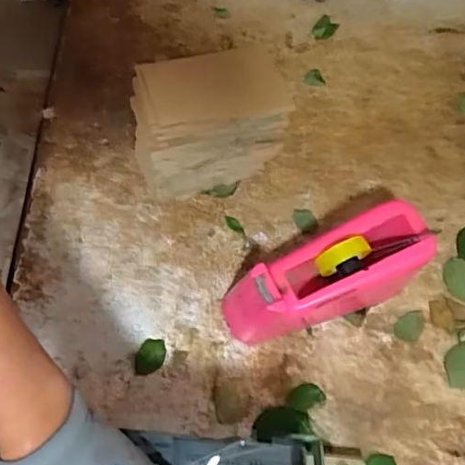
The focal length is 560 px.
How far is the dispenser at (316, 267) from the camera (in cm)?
57.5
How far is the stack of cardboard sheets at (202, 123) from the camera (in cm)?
62.4
